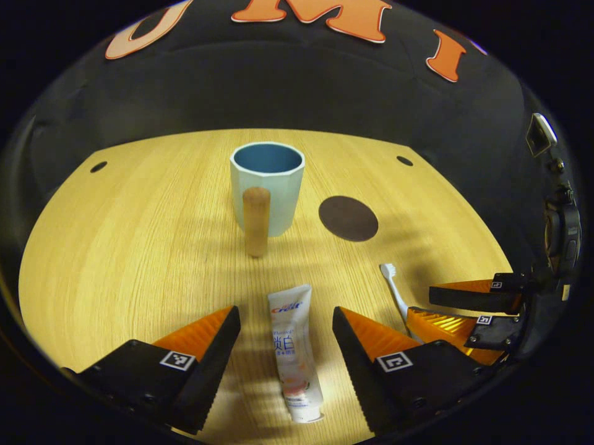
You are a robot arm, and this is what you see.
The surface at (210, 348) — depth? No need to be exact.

8 cm

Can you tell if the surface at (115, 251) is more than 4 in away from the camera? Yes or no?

yes

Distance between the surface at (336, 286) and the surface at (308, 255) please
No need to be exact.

5 cm

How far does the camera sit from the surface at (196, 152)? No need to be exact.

36 cm

